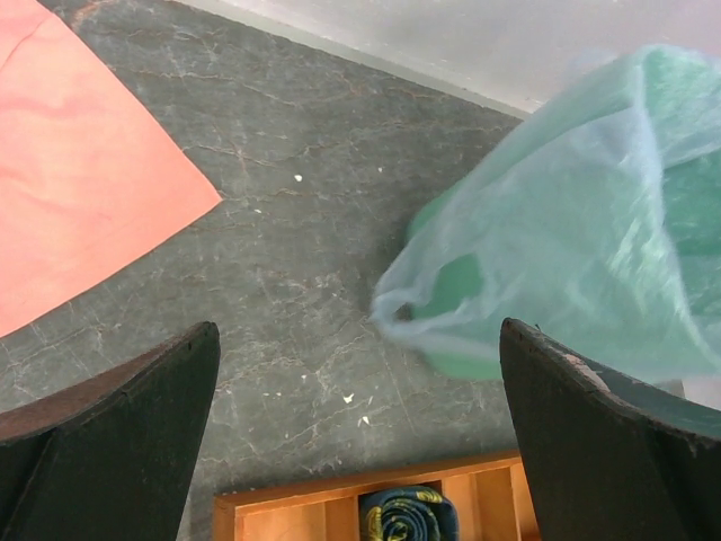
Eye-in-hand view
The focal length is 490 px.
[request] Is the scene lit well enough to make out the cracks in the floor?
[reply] Yes, the light is even and bright enough to see the thin cracks in the floor.
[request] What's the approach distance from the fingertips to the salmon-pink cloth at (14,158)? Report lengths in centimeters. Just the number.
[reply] 18.1
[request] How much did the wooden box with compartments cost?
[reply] The photo can't show what the wooden box cost.
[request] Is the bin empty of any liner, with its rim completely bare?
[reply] No, a thin translucent plastic bag is draped over it.
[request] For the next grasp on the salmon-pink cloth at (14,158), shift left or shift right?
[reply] left
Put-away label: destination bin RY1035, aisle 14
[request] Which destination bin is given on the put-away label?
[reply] Bin RY1035.
